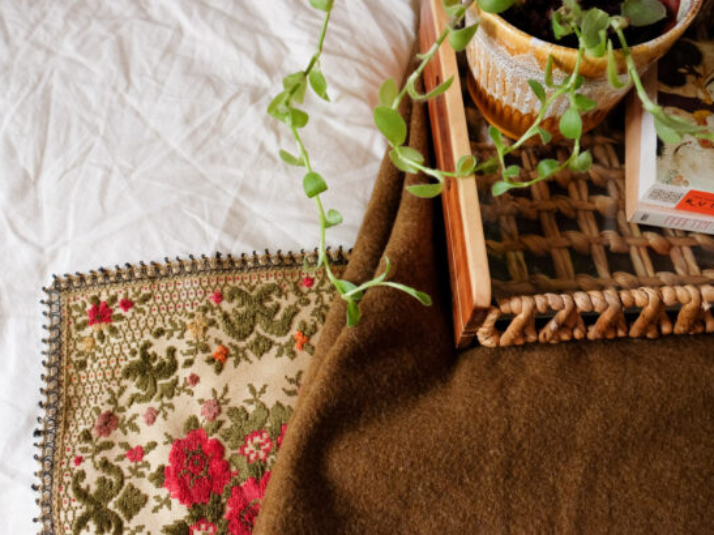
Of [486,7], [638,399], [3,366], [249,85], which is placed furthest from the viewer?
[249,85]

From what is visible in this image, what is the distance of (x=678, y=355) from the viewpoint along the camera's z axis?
0.51 m

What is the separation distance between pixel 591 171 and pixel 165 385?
49 centimetres

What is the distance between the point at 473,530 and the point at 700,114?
1.43ft

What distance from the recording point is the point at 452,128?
19.9 inches

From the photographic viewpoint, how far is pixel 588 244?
514 mm

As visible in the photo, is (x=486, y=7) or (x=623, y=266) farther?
(x=623, y=266)

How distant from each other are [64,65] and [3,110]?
0.09 m

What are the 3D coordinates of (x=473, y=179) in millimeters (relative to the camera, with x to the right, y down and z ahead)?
(100, -76, 478)

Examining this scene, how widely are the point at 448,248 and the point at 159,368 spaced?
0.33 meters

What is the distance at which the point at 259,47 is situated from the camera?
720 mm

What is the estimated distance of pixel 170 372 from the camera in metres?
0.59

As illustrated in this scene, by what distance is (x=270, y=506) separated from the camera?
47 centimetres

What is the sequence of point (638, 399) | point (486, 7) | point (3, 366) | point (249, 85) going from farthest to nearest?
1. point (249, 85)
2. point (3, 366)
3. point (638, 399)
4. point (486, 7)

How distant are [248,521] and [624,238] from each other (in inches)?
17.8

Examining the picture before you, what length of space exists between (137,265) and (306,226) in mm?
197

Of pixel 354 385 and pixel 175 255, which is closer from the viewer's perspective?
pixel 354 385

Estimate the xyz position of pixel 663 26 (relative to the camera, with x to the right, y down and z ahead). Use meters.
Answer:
(0.26, -0.20, 0.46)

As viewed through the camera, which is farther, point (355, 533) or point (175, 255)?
point (175, 255)

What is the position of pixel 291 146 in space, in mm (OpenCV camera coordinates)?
(-80, -147, 671)

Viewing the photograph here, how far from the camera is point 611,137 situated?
0.56 meters

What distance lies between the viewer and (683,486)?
0.47m

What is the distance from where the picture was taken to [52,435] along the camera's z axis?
1.86 ft
